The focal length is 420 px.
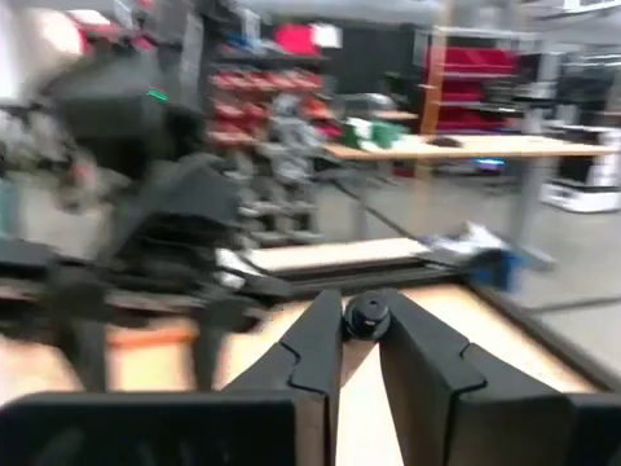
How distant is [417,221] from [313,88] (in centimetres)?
163.4

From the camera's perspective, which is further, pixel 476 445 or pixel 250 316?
pixel 250 316

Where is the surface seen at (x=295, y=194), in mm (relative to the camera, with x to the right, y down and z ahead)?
(-78, -201, 2219)

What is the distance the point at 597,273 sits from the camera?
255.1 cm

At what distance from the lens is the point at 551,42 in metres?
4.310

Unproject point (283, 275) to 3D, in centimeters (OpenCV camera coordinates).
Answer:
(-3.7, 6.0, 59.4)

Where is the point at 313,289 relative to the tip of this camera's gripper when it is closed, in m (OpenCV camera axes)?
(-0.008, 0.056, 0.452)

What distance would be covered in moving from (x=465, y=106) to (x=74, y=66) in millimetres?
4357

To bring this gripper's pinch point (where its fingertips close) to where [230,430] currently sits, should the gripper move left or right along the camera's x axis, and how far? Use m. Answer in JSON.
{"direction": "left", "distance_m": 0.019}

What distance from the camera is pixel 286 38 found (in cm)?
207.4

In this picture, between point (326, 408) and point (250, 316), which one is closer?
point (326, 408)

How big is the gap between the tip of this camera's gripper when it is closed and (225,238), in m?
0.171

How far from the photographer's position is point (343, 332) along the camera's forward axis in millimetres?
95

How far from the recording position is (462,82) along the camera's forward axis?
13.328 ft

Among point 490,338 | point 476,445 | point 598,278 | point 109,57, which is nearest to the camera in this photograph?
point 476,445

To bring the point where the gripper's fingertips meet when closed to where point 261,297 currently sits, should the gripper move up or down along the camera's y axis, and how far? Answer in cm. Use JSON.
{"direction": "down", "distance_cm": 2.7}

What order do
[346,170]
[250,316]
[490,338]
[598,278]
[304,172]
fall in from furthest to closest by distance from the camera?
[346,170]
[598,278]
[304,172]
[490,338]
[250,316]

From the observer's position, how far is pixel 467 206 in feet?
12.330

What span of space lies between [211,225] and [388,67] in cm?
444.9

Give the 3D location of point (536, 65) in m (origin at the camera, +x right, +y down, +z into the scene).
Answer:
(2.254, -1.673, 4.133)

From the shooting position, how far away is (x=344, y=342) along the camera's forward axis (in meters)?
0.096

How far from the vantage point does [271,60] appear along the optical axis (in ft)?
6.575

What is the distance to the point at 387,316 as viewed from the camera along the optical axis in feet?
0.298

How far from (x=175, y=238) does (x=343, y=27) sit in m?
4.439

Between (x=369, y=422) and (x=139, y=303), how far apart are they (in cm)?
22.5

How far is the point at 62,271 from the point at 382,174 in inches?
173.18
